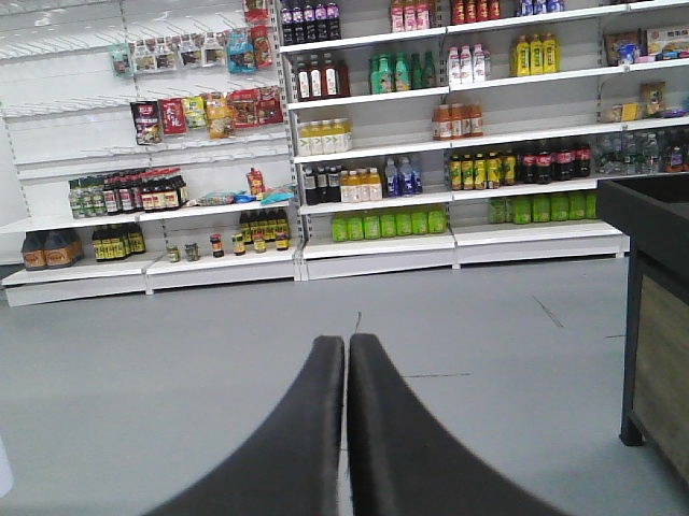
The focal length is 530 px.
Compute the lateral displacement of the dark divider @ x=410, y=470 from the center of the fingertips. Measure in centimetres.
Right: 0.8 cm
